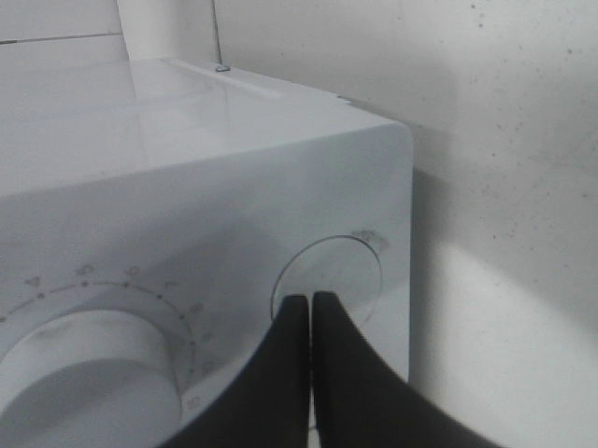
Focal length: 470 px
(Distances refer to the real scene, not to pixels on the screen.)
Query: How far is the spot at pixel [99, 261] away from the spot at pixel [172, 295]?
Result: 2 centimetres.
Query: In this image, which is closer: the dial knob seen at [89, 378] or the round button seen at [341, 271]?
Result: The dial knob.
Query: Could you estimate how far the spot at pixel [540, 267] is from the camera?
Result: 12 centimetres.
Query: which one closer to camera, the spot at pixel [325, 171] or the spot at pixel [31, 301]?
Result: The spot at pixel [31, 301].
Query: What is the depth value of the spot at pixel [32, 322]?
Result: 10 centimetres.
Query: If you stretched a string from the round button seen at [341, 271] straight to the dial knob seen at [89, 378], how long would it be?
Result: 7 centimetres.
